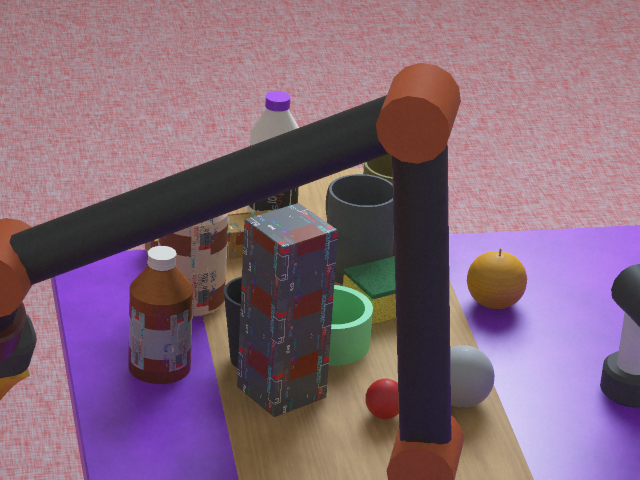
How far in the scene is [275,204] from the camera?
254.8 cm

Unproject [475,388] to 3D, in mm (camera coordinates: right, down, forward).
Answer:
(164, 157, 2204)

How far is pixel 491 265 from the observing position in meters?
2.389

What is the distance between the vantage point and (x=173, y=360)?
7.343ft

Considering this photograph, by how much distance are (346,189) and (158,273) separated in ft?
1.125

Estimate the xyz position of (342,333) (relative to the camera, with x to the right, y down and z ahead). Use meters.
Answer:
(0.025, 0.102, 2.280)

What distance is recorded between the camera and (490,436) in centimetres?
219.8

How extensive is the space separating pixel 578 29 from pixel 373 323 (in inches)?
103.04

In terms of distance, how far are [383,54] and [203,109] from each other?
0.505m

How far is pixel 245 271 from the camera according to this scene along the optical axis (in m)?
2.174

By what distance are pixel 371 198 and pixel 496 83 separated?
2159 mm

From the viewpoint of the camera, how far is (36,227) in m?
1.797

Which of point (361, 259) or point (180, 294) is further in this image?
point (361, 259)

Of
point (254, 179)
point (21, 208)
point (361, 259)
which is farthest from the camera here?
point (21, 208)

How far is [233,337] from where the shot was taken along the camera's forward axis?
226.3cm

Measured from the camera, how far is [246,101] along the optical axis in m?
4.439

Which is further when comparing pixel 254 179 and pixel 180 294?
pixel 180 294
